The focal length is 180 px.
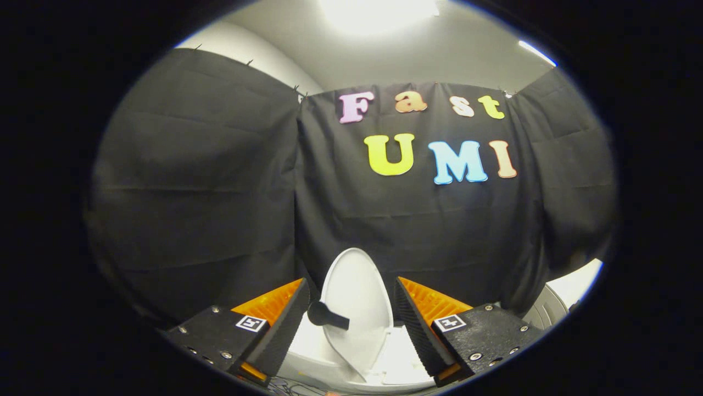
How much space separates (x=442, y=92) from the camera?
1.061m

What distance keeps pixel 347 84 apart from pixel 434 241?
3.018m

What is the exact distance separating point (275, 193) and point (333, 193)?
1.151 ft

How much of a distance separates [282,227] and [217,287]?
535mm

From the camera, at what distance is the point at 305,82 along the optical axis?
2135 millimetres

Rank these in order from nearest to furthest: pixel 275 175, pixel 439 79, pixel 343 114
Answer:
pixel 275 175, pixel 343 114, pixel 439 79

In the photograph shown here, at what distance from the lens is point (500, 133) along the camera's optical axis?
92.3 centimetres

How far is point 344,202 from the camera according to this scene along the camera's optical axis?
1103 mm

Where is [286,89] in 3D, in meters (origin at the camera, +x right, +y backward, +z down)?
(-0.580, -1.100, -1.092)

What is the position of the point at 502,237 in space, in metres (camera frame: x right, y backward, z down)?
(0.962, -0.879, 0.243)

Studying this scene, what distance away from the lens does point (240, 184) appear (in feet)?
2.390

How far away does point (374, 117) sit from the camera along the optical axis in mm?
1175

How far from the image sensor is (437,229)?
0.981 metres

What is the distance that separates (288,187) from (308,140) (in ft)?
1.360

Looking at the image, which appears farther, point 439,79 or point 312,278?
point 439,79

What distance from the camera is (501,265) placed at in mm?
869

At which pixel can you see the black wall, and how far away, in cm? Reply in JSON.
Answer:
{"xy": [219, 192], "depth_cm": 61.2}

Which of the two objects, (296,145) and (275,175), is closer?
(275,175)
